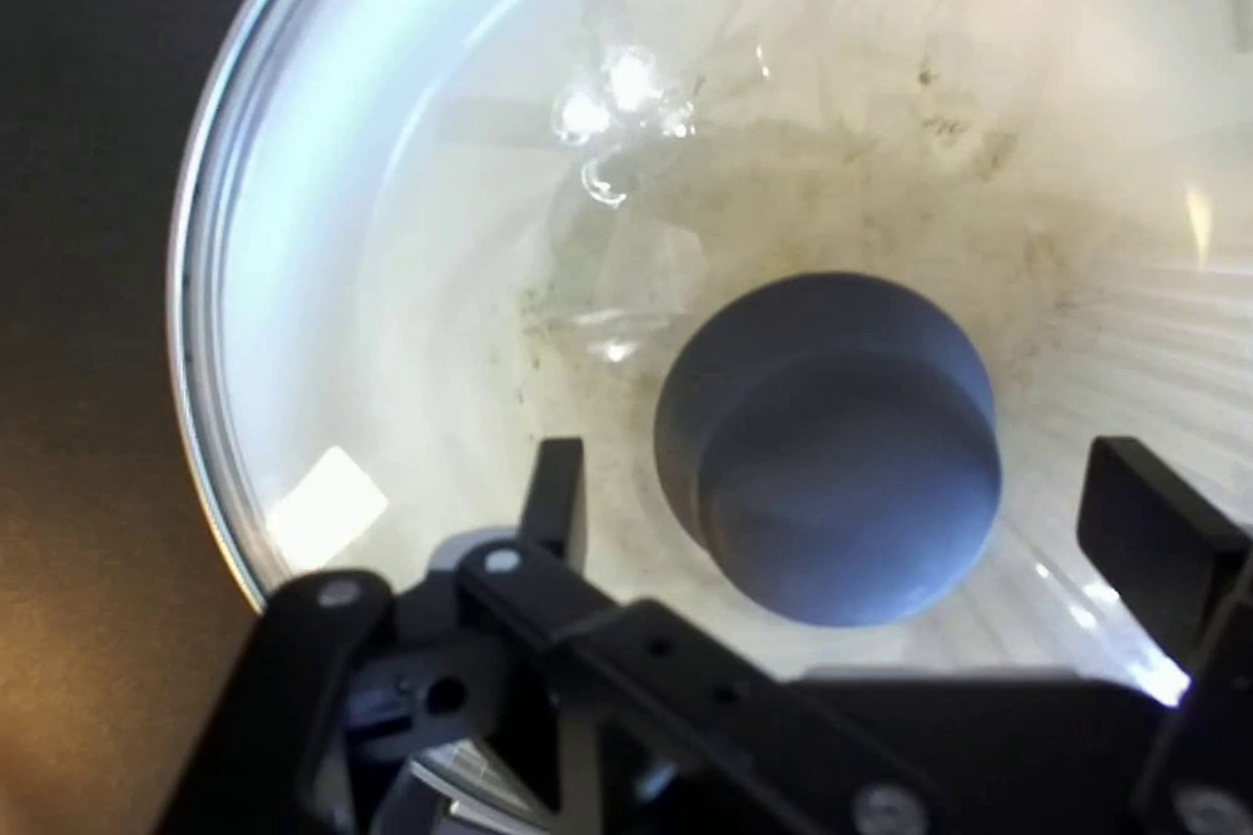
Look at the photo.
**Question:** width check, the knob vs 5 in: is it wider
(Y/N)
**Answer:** N.

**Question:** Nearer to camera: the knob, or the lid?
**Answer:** Of the knob and the lid, nearest the camera position is the knob.

